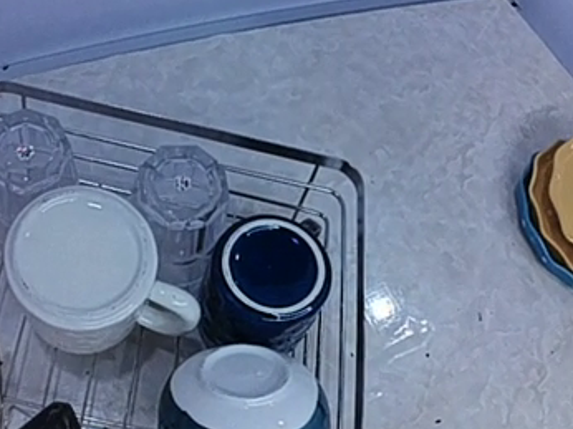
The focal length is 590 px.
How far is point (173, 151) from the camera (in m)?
0.407
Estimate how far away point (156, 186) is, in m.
0.388
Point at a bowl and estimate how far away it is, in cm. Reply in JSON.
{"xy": [242, 409], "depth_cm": 30.9}
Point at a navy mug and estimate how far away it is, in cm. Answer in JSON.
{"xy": [267, 285], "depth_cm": 37.3}
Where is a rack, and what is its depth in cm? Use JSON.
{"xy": [113, 386], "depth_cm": 40.1}
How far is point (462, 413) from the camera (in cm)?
47.5
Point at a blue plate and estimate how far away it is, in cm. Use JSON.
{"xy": [529, 224], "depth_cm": 60.4}
